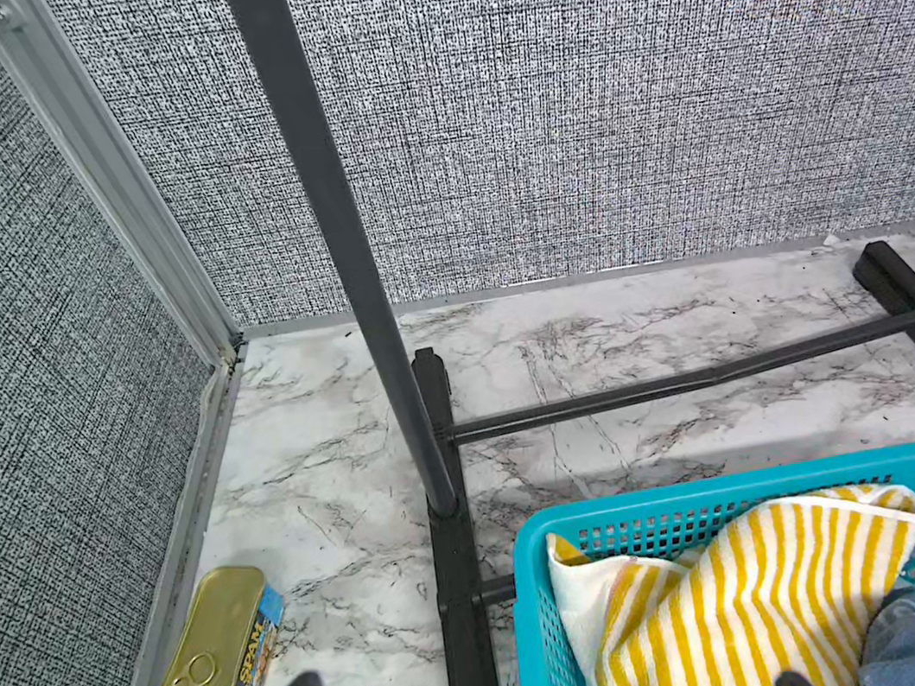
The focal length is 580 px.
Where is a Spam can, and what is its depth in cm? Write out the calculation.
Position in the image: (215, 675)
Opposite edges: (184, 629), (270, 655)
Size in pixels = sqrt((270 - 184)**2 + (655 - 629)**2) = 90 px
True size ~ 6.6 cm
Depth = focal length * true size / size in pixels = 580 * 6.6 / 90 = 42.5 cm
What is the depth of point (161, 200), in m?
0.615
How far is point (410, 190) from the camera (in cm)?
65.7
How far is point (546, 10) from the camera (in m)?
0.555
